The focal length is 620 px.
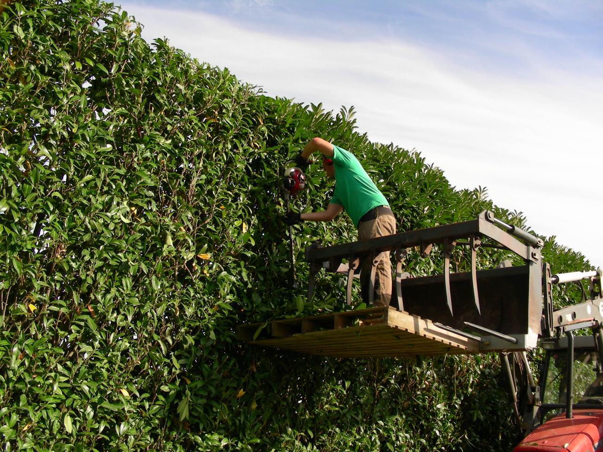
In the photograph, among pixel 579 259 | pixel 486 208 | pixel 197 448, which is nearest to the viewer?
pixel 197 448

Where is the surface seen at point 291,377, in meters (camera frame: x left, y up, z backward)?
(0.08, -1.27, -5.21)

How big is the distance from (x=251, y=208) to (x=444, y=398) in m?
3.28

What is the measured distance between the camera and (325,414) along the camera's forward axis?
5.41 m

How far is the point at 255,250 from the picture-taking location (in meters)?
5.12

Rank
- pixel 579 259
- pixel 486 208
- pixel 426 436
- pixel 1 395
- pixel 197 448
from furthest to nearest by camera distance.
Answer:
pixel 579 259 → pixel 486 208 → pixel 426 436 → pixel 197 448 → pixel 1 395

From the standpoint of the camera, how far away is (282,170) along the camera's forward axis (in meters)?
5.39

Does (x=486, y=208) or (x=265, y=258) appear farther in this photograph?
(x=486, y=208)

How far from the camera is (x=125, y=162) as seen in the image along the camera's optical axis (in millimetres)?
4277

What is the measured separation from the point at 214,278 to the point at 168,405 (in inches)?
38.5

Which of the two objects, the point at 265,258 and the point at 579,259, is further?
the point at 579,259

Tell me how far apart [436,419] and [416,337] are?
8.60 ft

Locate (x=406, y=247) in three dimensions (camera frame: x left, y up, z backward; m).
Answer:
(-0.78, -0.16, -4.64)

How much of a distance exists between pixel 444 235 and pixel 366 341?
0.97m

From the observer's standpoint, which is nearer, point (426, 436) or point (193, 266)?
point (193, 266)

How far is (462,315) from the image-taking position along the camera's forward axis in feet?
18.7

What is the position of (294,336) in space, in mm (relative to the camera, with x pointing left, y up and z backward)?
(53, -803, -4512)

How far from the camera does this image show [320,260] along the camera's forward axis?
521 centimetres

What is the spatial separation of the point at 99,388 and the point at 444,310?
322 centimetres

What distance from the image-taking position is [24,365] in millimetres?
3598

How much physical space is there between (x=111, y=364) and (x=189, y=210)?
1.23 meters

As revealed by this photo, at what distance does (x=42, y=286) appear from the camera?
3.78 m

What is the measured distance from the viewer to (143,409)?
4.19m
